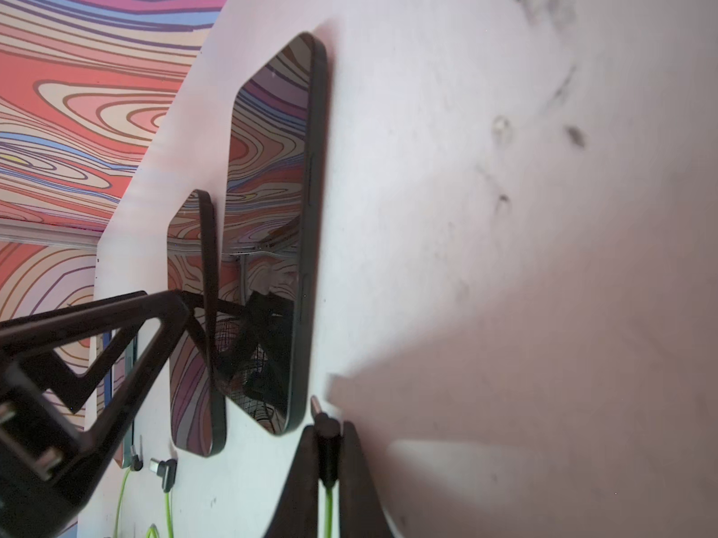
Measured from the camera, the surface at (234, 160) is 158 mm away.
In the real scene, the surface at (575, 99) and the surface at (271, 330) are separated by 117 mm, point to point.
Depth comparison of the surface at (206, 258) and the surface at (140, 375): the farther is the surface at (206, 258).
